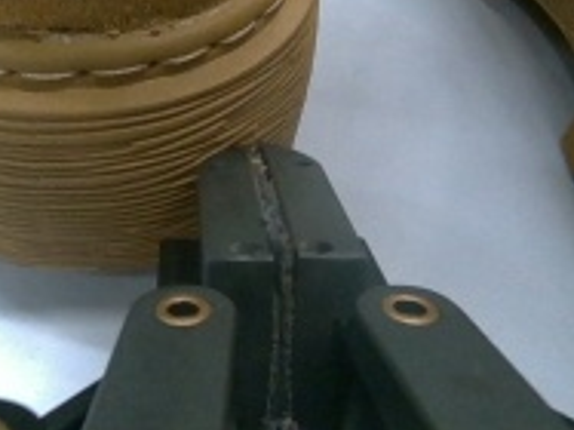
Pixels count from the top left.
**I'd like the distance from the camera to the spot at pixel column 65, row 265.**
9 centimetres

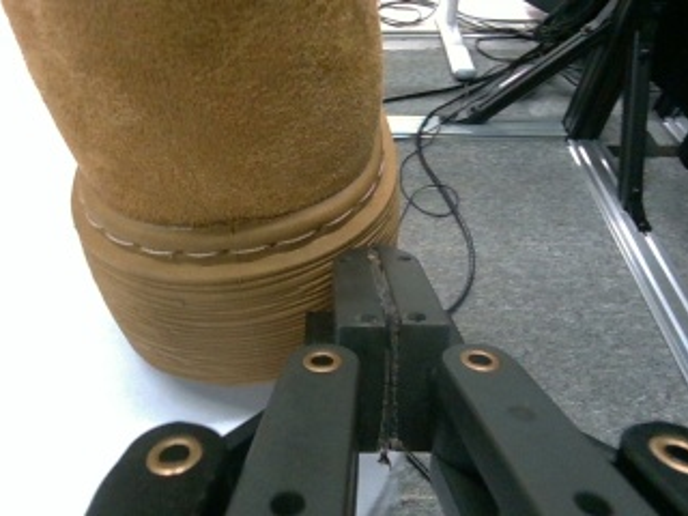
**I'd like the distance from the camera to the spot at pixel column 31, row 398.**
13 centimetres

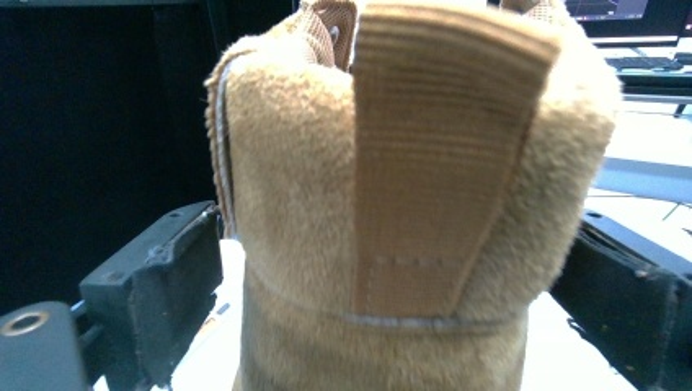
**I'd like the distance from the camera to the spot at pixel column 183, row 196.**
137 centimetres

